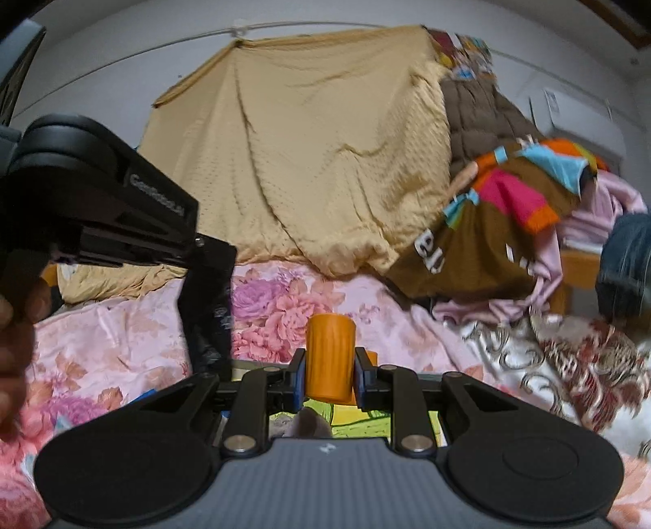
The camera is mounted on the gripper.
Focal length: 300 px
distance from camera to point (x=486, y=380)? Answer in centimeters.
~34.6 centimeters
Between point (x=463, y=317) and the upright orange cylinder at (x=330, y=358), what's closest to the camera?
the upright orange cylinder at (x=330, y=358)
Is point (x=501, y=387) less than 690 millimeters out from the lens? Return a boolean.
true
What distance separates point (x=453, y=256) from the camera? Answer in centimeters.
~53.7 centimeters
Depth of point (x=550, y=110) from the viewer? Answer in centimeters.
~102.1 centimeters
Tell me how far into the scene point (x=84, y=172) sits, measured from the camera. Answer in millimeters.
~64 millimeters
